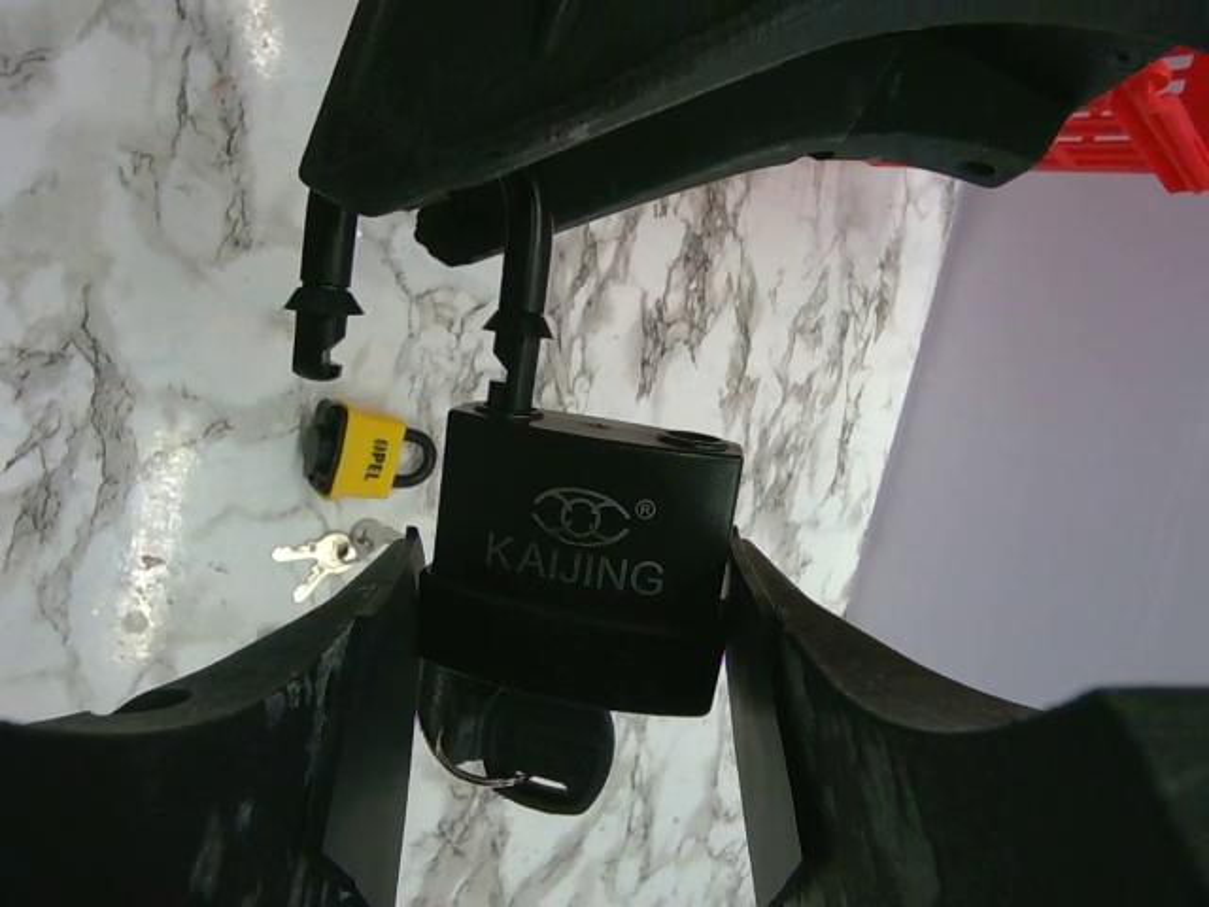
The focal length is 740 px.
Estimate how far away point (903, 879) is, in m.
0.060
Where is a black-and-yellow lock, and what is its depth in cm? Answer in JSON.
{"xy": [350, 444], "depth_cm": 36.4}
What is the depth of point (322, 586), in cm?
40.1
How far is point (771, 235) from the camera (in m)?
0.561
